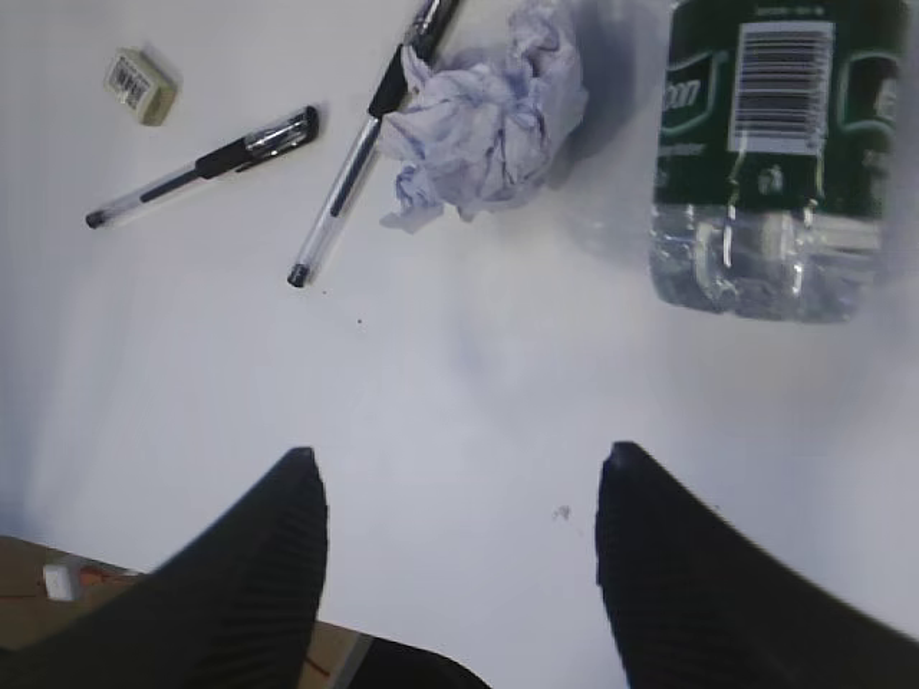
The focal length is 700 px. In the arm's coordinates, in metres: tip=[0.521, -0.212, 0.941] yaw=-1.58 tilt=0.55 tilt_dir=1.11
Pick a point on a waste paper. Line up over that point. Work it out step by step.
Waste paper: pixel (488, 122)
Spot straight below the gripper: (651, 317)
Offset right in the image: about -0.042 m
Offset up in the image: about 0.065 m
Image right, in the arm's axes = (cos(yaw), sin(yaw)) = (cos(-1.58), sin(-1.58)) = (-0.009, -1.000)
Image up, in the arm's axes = (-sin(yaw), cos(yaw)) = (1.000, -0.009)
Move = offset right * image right + offset up * image up = -0.042 * (-0.009, -1.000) + 0.065 * (1.000, -0.009) = (0.065, 0.041) m
New position = tip + move = (0.521, -0.212) + (0.065, 0.041) = (0.586, -0.171) m
Length of the move = sqrt(0.065^2 + 0.041^2) = 0.077 m
Lined up before the move (within 0.02 m)? 0.077 >= 0.02, so no
